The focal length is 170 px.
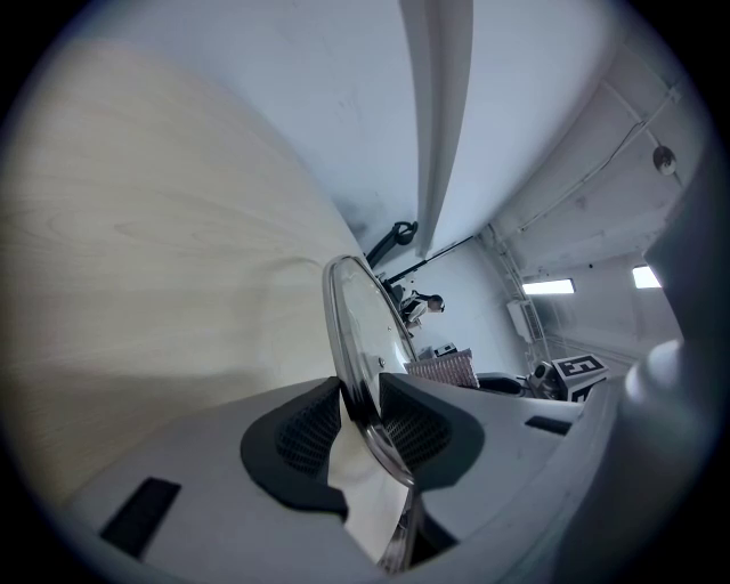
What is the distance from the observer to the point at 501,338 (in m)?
3.24

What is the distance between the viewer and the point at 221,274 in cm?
11.2

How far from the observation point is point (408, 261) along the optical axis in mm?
3336

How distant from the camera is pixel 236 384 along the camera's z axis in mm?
85

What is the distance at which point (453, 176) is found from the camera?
98.7 centimetres

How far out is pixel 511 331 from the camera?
3192mm

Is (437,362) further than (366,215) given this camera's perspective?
No

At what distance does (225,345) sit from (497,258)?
453.4 cm

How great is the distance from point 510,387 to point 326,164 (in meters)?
0.98

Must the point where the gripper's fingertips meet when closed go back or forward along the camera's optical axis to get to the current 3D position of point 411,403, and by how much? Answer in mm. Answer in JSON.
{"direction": "back", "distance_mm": 39}

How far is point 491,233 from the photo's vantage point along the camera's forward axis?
309.4 centimetres

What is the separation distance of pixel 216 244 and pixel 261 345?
0.09 m

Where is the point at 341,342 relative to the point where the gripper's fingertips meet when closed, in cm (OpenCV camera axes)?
(-2.2, -1.6, 0.2)

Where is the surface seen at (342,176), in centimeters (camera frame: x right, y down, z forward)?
(-10.4, -60.6, 84.0)

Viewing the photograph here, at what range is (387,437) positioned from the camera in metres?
0.09

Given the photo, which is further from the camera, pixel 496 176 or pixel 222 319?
pixel 496 176

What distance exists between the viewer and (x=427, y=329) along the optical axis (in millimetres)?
3555

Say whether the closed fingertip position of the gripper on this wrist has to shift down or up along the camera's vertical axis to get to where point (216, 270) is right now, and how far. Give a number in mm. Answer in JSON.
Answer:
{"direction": "up", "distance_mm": 66}

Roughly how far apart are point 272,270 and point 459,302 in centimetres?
400.8

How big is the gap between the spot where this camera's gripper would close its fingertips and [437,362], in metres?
0.13

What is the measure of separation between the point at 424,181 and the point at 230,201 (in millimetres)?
1434

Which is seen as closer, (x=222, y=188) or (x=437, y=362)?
(x=222, y=188)

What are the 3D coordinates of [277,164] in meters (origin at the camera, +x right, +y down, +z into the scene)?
(-0.192, -0.281, 0.322)

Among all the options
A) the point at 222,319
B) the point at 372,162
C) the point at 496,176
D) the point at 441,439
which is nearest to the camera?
the point at 441,439

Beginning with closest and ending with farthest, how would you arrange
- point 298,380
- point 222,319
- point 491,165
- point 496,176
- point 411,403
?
1. point 411,403
2. point 222,319
3. point 298,380
4. point 491,165
5. point 496,176

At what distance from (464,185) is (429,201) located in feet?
1.30

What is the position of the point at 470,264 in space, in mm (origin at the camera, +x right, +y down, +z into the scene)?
(2458, -531, 3514)
